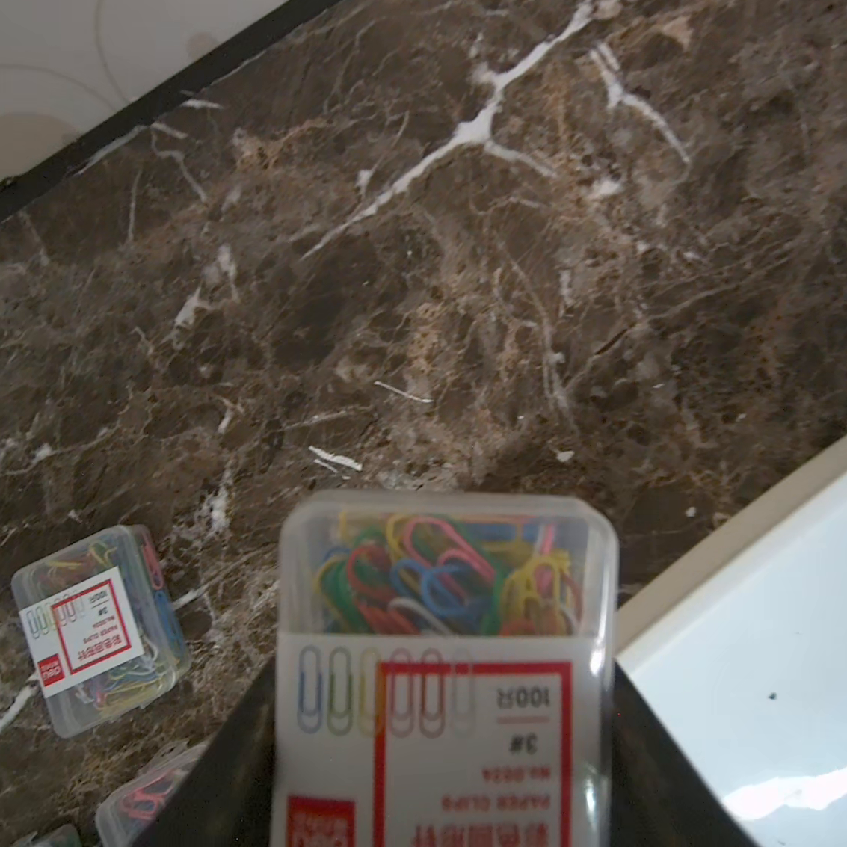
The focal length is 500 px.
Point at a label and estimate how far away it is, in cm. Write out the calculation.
Position in the image: (81, 630)
Edge pixels: (30, 654), (131, 610)
Apparent span = sqrt((131 - 30)^2 + (654 - 610)^2) = 110 px
True span: about 4.6 cm
Depth = focal length * true span / apparent span = 500 * 4.6 / 110 = 20.9 cm
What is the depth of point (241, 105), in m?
0.254
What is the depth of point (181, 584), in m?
0.231
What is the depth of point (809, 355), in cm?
21.6
